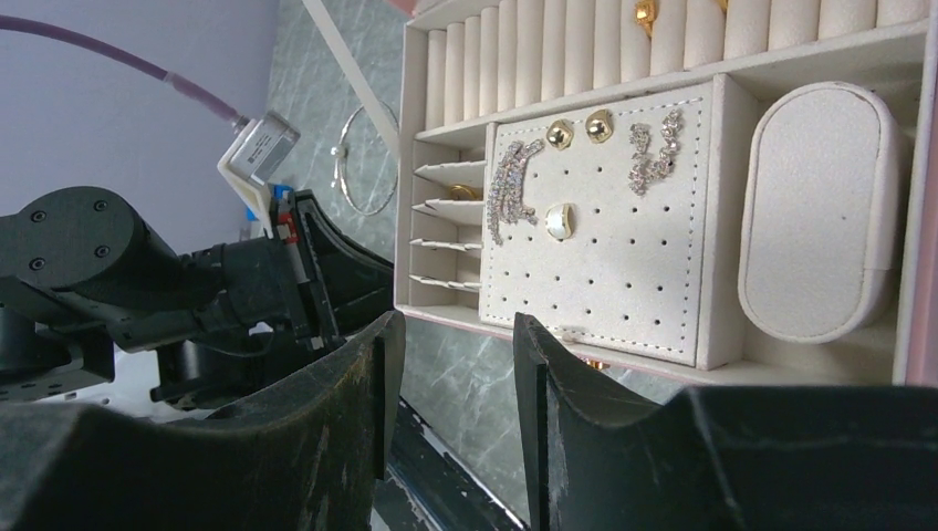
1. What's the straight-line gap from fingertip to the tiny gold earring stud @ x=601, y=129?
Around 3.9 inches
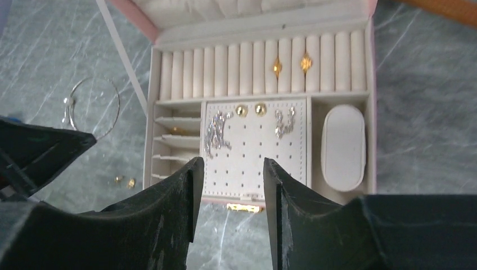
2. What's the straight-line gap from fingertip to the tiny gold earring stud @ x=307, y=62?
Around 5.4 inches
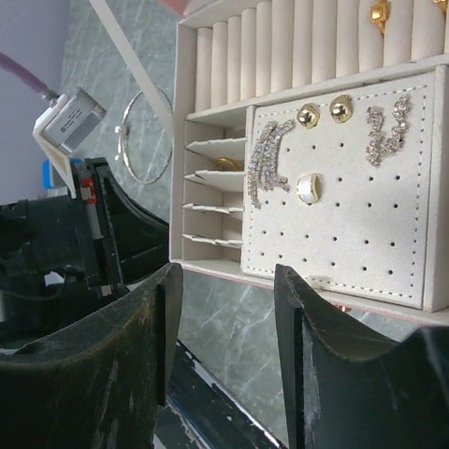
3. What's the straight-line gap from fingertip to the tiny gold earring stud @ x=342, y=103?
Around 4.0 inches
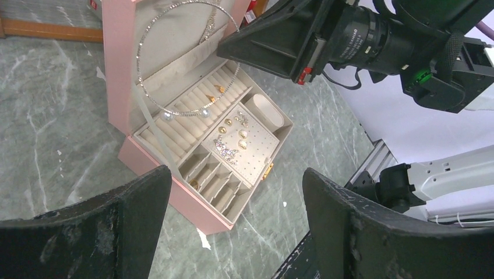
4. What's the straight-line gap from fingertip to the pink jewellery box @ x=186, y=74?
Around 9.5 inches
